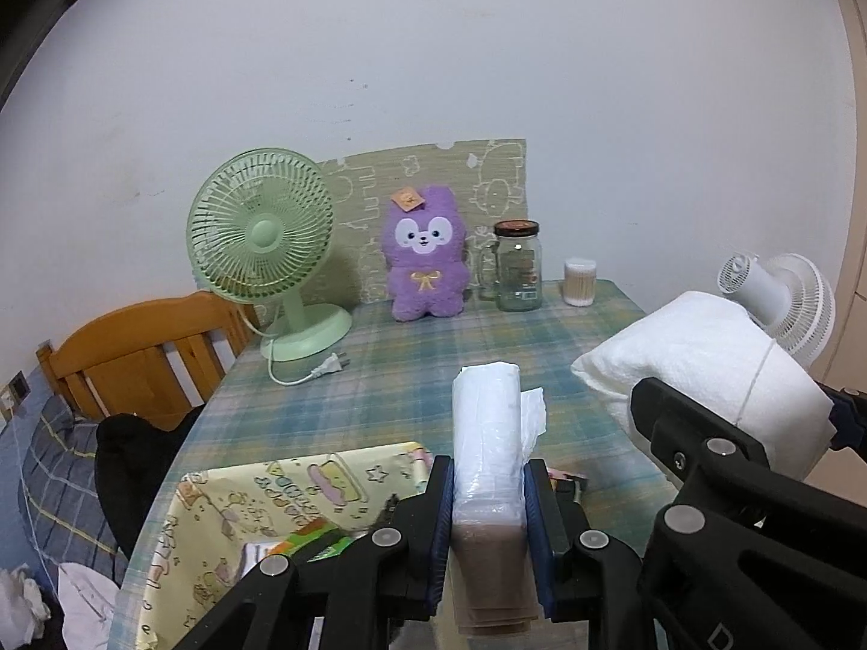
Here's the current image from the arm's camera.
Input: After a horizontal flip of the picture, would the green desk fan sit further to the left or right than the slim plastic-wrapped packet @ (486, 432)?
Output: right
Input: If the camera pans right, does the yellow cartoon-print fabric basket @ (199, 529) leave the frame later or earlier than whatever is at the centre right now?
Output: earlier
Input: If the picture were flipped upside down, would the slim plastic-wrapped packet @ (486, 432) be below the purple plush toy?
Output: no
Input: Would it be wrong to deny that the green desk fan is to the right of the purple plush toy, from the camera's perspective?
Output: no
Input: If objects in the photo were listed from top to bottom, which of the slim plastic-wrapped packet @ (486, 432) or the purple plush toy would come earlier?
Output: the purple plush toy
